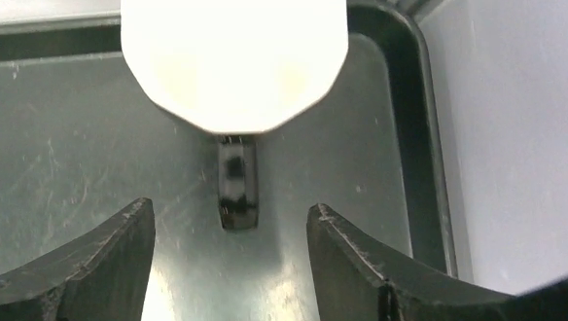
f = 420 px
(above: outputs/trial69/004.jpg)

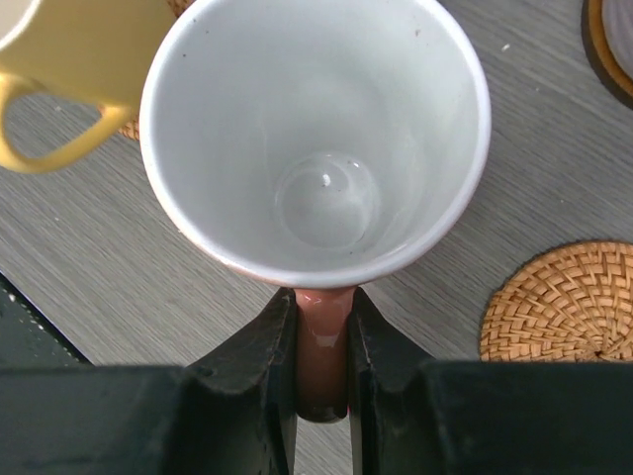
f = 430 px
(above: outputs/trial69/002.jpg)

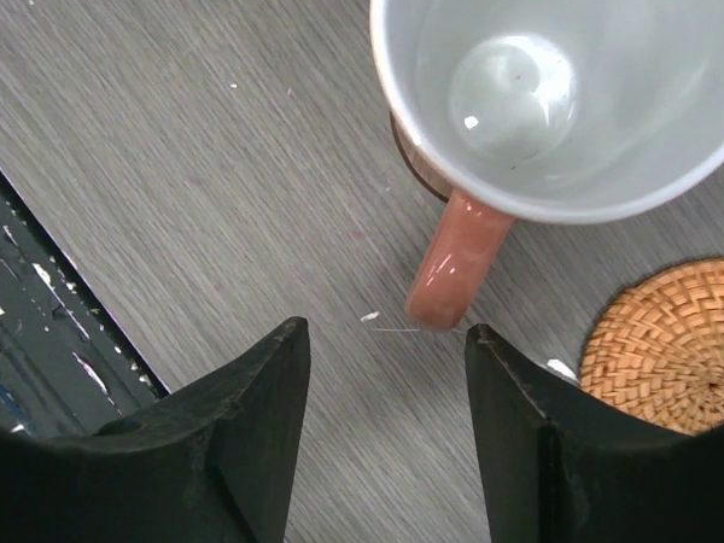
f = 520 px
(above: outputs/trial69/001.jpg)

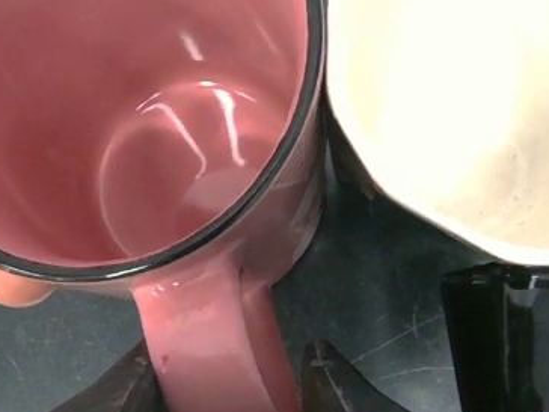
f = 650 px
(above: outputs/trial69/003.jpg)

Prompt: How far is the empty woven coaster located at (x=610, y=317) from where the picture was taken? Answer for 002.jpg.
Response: around 19.0 centimetres

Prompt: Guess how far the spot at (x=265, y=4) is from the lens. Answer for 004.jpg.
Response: around 15.6 centimetres

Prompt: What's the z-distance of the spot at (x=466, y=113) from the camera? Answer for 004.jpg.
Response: around 24.6 centimetres

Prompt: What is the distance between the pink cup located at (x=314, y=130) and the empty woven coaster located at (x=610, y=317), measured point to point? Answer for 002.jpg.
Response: around 16.0 centimetres

